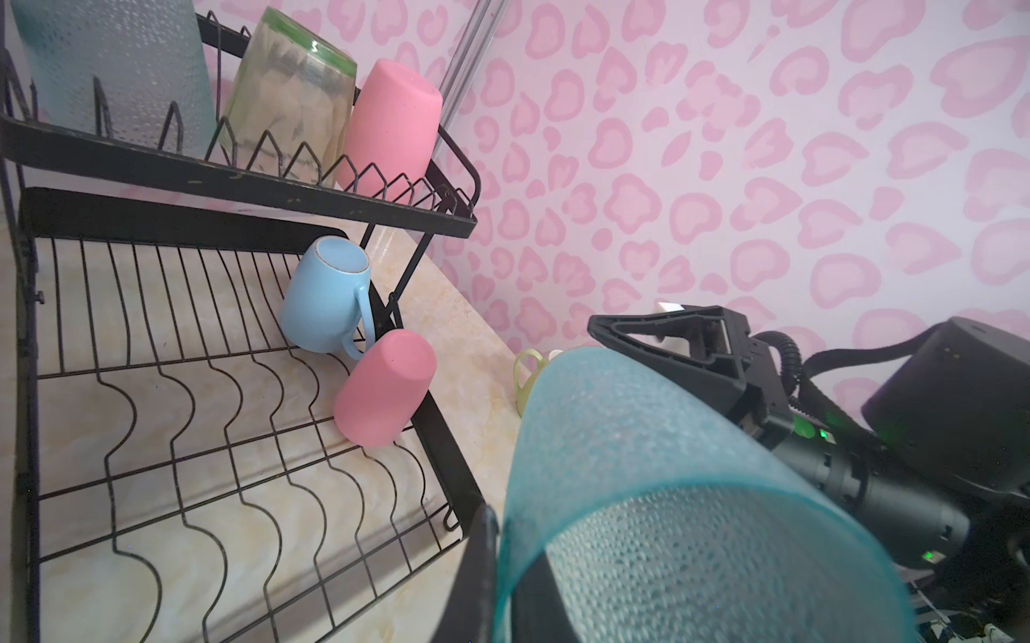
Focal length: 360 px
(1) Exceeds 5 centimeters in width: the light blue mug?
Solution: Yes.
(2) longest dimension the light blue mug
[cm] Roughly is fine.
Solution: Roughly 12 centimeters.
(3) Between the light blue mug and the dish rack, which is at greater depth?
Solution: The light blue mug.
